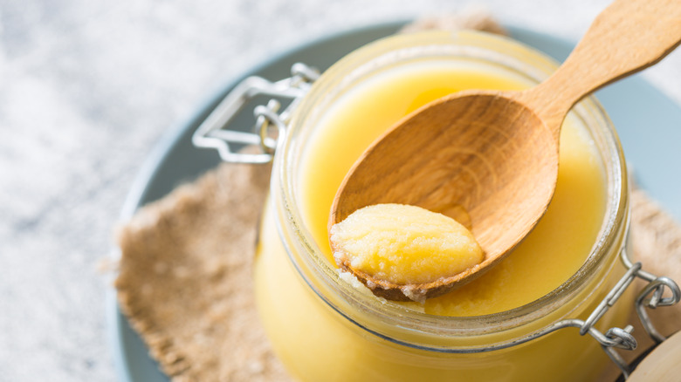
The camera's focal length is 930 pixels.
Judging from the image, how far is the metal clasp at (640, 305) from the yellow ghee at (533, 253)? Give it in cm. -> About 4.0 centimeters.
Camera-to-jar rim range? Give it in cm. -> I'd estimate 21.0 centimeters.
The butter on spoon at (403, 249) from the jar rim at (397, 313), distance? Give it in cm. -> Around 1.5 centimeters, point to point.
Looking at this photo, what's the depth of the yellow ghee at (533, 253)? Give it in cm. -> It's roughly 22.3 centimeters from the lens.
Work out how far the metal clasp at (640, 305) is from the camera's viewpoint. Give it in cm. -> About 24.3 centimeters.
